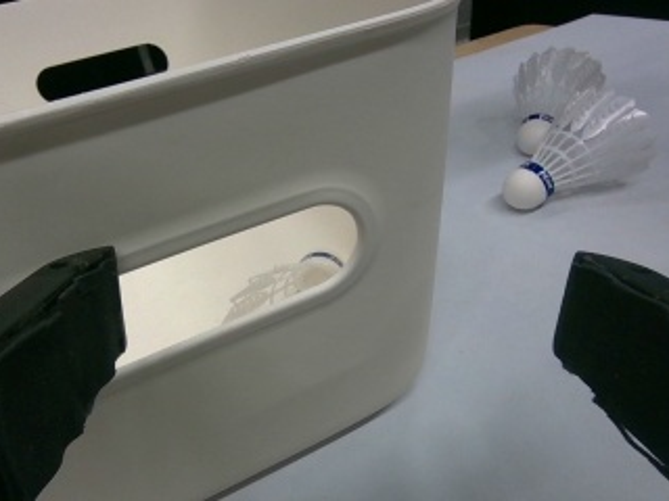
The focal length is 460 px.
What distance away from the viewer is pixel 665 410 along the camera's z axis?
75 millimetres

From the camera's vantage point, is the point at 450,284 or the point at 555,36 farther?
the point at 555,36

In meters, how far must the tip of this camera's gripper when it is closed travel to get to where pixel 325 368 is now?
0.046

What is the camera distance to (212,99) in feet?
0.277

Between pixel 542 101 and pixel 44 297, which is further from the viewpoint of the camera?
pixel 542 101

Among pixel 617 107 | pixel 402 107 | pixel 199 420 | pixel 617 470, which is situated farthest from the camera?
pixel 617 107

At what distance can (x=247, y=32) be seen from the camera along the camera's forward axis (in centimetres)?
27.2

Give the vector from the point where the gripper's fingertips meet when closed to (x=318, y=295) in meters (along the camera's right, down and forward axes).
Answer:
(-0.005, 0.005, 0.013)

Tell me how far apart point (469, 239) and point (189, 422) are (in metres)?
0.196

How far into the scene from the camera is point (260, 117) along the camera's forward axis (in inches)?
3.60

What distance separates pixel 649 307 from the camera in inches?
2.96

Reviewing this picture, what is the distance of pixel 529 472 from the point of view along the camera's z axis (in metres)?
0.166

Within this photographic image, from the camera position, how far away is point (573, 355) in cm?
9.2

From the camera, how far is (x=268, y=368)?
134 millimetres

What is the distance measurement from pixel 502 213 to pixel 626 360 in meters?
0.220

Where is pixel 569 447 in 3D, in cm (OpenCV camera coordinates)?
(8.6, 7.2, 17.3)

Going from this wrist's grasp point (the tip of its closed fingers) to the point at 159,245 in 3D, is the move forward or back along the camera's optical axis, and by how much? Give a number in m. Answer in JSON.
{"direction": "back", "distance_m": 0.019}

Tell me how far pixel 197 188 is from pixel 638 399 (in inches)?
3.49

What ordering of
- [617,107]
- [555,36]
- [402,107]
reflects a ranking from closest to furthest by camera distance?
[402,107] < [617,107] < [555,36]

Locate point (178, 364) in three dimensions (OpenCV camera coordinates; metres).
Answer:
(-0.041, 0.030, 0.116)

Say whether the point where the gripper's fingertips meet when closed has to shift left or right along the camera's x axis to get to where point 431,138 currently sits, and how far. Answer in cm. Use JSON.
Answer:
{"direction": "right", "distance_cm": 2.5}

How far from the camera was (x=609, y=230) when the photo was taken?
267 mm

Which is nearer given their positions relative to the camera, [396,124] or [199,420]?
[396,124]

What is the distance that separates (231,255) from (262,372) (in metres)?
0.150

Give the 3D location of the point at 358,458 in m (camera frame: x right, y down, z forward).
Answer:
(0.009, 0.080, 0.174)

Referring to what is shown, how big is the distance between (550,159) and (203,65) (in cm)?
24.9

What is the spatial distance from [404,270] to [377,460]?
0.080 metres
